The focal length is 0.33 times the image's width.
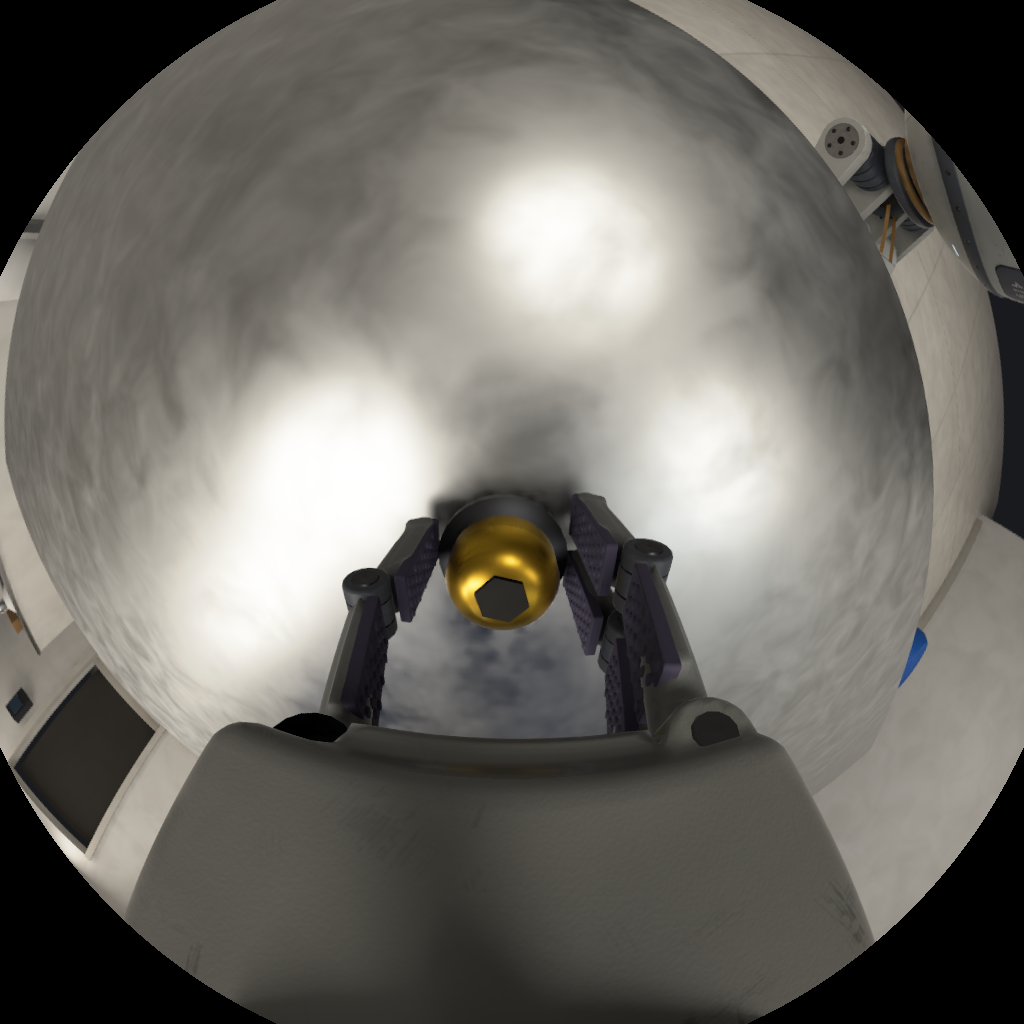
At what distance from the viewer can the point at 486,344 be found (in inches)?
4.95

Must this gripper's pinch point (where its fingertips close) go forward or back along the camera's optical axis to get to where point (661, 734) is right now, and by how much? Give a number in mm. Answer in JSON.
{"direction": "back", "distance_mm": 92}

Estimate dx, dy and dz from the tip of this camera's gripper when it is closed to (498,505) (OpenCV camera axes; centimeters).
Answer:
(-0.2, -2.1, 0.5)

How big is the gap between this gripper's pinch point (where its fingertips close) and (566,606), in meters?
0.061

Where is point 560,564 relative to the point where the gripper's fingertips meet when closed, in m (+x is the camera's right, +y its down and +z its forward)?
(0.024, 0.004, 0.014)

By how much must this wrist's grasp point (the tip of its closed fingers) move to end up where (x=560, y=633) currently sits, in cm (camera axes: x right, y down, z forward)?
(3.0, 4.9, 4.9)

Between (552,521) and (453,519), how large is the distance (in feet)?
0.132

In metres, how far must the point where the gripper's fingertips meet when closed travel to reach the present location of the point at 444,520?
0.039

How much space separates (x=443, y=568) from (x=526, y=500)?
0.047m

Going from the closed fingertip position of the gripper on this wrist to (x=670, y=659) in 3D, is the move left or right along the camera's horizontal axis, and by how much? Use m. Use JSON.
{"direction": "right", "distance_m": 0.031}

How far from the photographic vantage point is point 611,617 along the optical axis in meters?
0.101

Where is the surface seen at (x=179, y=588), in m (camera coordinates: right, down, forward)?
(-0.264, 0.061, 0.172)

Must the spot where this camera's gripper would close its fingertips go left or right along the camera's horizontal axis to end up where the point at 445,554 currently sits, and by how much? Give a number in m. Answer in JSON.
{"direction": "left", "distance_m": 0.025}

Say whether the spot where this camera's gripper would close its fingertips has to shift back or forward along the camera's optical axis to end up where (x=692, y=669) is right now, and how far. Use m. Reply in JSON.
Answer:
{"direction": "back", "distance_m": 0.079}

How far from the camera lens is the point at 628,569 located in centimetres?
8.8

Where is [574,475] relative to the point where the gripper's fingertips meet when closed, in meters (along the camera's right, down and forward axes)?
(0.031, -0.034, 0.017)

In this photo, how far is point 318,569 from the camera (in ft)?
0.534

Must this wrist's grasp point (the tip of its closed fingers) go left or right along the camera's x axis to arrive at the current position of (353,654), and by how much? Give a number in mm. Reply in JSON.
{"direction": "left", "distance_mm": 32}

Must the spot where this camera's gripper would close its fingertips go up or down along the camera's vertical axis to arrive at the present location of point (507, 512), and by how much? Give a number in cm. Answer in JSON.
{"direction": "up", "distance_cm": 1.8}
